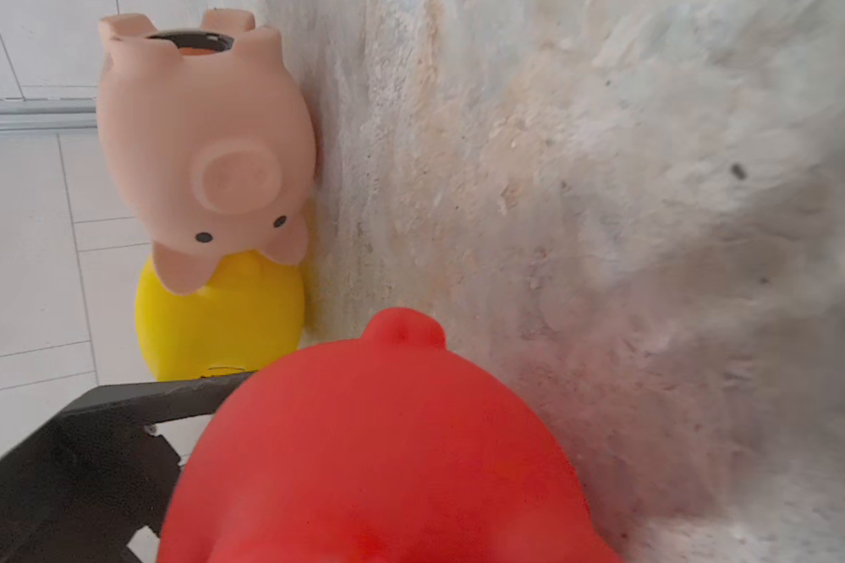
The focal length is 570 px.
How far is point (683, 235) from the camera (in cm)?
11.1
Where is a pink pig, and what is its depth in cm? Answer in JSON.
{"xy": [204, 117], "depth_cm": 24.9}
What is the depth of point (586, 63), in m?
0.126
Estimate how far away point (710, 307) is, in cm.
10.8
